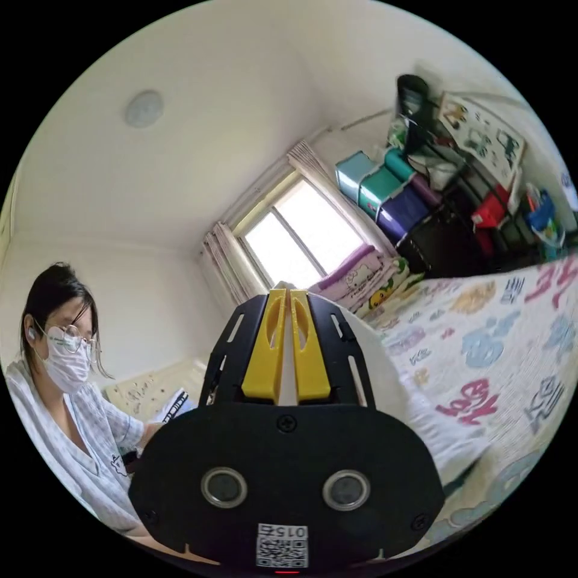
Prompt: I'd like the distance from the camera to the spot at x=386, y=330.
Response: 1.07 metres

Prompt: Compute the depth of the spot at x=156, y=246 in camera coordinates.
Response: 2.84 metres

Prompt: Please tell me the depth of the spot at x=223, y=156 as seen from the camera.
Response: 2.07 metres

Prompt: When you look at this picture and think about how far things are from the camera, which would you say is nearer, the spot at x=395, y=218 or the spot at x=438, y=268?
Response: The spot at x=438, y=268

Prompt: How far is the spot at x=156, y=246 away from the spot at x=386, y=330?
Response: 4.06 metres

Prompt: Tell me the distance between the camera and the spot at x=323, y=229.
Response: 2.92 metres

